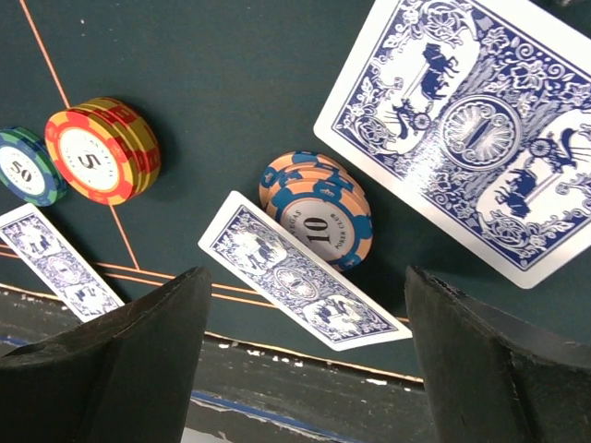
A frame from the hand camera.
Gripper yanks the blue-backed card @ (23, 226) sideways, camera view: which way does it go, left or right? Answer: Right
Looking at this photo, which side of the foremost card @ (523, 137) holds the blue-backed card @ (23, 226), left or right? Answer: Left
A vertical line starts at the photo's centre and slides sideways. To cross the foremost card @ (523, 137) before reaching a side edge, which way should it slide, left or right? Answer: Right
If pixels are streamed from the bottom row upward, does the foremost card @ (523, 137) arrive before the blue-backed card @ (23, 226)? Answer: No
